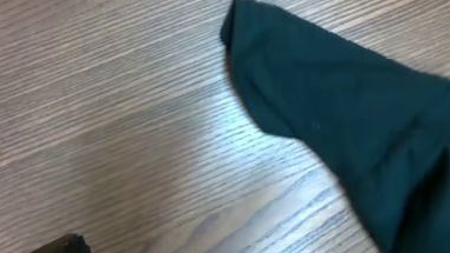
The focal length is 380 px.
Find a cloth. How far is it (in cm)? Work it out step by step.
Pixel: (421, 155)
Opposite edges: (336, 173), (440, 76)
Size in the image = √((440 − 336)² + (173 − 76)²) = 142 px
True size ≈ 11.7 cm
Depth = focal length × true size / size in the image = 380 × 11.7 / 142 = 31.3 cm
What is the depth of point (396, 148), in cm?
30.1
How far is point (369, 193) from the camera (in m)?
0.300
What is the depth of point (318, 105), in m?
0.294
